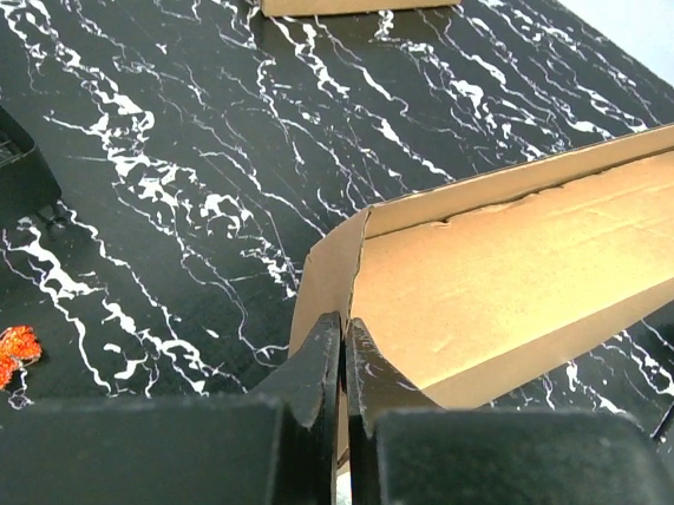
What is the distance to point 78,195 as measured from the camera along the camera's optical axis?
0.382 meters

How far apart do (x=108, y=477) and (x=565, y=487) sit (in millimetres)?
31

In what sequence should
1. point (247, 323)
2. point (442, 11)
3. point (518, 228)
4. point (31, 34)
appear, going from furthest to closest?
point (442, 11) → point (31, 34) → point (247, 323) → point (518, 228)

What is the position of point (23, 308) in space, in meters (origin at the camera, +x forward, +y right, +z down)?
(0.331, -0.224, 0.040)

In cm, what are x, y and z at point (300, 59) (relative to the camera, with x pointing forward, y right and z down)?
(50.0, -3.9, -20.7)

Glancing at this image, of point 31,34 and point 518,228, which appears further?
point 31,34

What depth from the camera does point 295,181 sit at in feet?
1.385

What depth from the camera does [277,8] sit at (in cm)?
52.0

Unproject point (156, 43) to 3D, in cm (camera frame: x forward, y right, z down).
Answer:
(47.9, -18.4, -21.3)

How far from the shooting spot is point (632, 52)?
61.4cm

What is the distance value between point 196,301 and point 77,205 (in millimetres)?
129

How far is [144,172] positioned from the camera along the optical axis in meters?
0.402

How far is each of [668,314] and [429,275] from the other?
14.59 inches

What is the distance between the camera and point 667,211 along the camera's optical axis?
217mm

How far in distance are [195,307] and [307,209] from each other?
12.8 cm

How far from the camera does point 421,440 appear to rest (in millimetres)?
31

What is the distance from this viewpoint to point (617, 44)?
61.8 cm

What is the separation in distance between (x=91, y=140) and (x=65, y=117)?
0.036 m

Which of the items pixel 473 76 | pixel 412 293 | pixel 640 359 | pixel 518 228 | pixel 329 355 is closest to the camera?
pixel 329 355

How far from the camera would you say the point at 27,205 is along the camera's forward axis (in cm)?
33.8

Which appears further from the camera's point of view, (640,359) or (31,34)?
(31,34)

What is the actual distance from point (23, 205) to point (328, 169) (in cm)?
24.3

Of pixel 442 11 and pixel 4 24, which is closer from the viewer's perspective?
pixel 4 24
